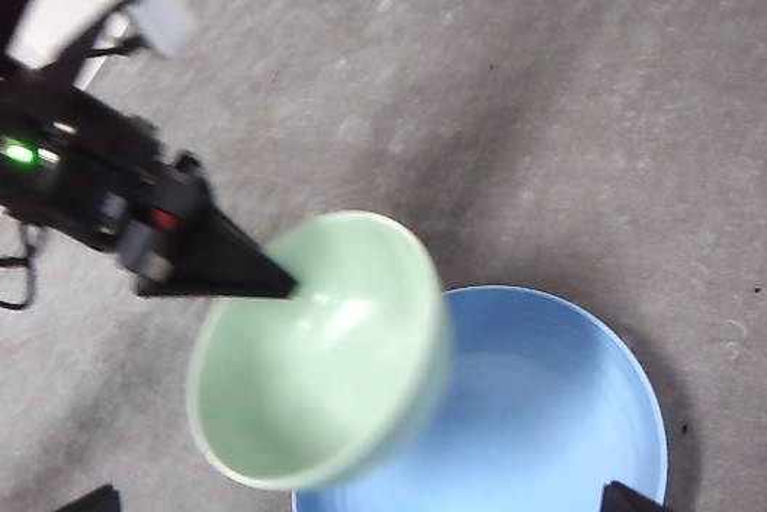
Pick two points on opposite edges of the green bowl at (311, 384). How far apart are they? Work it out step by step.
Real span ~ 14.1 cm
Opposite edges: (215, 466), (428, 253)
Span in the image = sqrt((428 - 215)**2 + (466 - 253)**2) = 301 px
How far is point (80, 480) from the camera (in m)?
0.503
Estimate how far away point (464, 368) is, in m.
0.387
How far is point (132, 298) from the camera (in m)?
0.578
